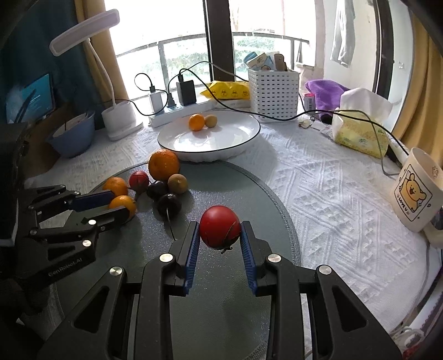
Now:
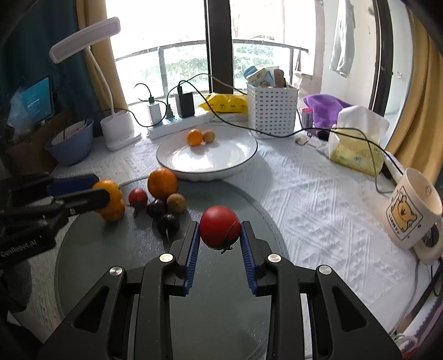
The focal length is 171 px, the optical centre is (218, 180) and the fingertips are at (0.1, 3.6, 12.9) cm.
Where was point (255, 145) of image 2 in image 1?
[258, 126]
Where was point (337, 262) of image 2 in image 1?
[348, 242]
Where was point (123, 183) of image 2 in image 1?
[124, 169]
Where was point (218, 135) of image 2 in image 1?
[220, 120]
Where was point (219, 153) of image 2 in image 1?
[222, 136]
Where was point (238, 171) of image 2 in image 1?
[241, 151]
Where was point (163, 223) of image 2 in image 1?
[163, 203]
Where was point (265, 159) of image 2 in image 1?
[268, 141]
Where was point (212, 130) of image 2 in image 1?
[214, 115]
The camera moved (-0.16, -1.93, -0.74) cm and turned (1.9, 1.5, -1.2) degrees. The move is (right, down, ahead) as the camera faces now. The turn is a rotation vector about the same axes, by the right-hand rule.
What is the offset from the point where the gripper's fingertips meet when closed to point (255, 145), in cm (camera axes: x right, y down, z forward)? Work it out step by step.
Same point in image 1: (258, 126)
Lens distortion: too large to triangulate
Depth by eye ≈ 28.0 cm
Right of the camera ≈ 6.2 cm
Down from the camera ≈ -6.0 cm
Offset = (right, down, depth) − fingertips = (6.2, -6.0, 28.0) − (0.1, 3.6, 12.9) = (6.1, -9.6, 15.1) cm
If I closed now, would that point be between the fingertips? no
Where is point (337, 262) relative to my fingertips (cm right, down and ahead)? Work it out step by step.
Same point in image 1: (348, 242)
Lens distortion: too large to triangulate
Depth by eye ≈ 14.2 cm
Right of the camera ≈ 13.4 cm
Down from the camera ≈ 9.2 cm
Offset = (right, down, depth) − fingertips = (13.4, 9.2, 14.2) − (0.1, 3.6, 12.9) = (13.3, 5.6, 1.3) cm
If I closed now, would that point be between the fingertips? no
